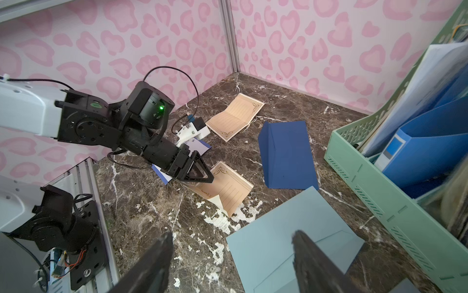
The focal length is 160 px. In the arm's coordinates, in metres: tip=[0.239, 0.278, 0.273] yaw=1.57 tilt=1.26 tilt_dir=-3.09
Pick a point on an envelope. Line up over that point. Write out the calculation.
Envelope: at (260, 245)
Where the gripper would land: below the picture
Error right in the picture ≈ 0.007 m
Error up in the picture ≈ 0.071 m
Picture right, in the arm's axes = (cos(yaw), sin(yaw)) = (cos(1.57), sin(1.57)) = (0.001, 1.000)
Picture up, in the arm's axes = (-sin(yaw), cos(yaw)) = (-1.000, 0.001)
Move = error right × picture right + error up × picture up = 0.007 × (0.001, 1.000) + 0.071 × (-1.000, 0.001) = (-0.071, 0.007) m
Goal = tip + move = (0.239, 0.278) + (-0.071, 0.007) = (0.168, 0.285) m
Length of the move = √((-0.071)² + 0.007²) = 0.071 m
Lined up to begin with (within 0.02 m)? 0.071 ≥ 0.02, so no
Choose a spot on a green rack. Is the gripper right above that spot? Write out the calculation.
Green rack: at (413, 224)
Where the gripper would land: below the picture
Error right in the picture ≈ 0.239 m
Error up in the picture ≈ 0.069 m
Picture right, in the arm's axes = (cos(yaw), sin(yaw)) = (cos(1.57), sin(1.57)) = (0.001, 1.000)
Picture up, in the arm's axes = (-sin(yaw), cos(yaw)) = (-1.000, 0.001)
Move = error right × picture right + error up × picture up = 0.239 × (0.001, 1.000) + 0.069 × (-1.000, 0.001) = (-0.069, 0.239) m
Goal = tip + move = (0.239, 0.278) + (-0.069, 0.239) = (0.170, 0.517) m
Length of the move = √((-0.069)² + 0.239²) = 0.249 m
Lined up (within 0.02 m)? 0.249 ≥ 0.02, so no
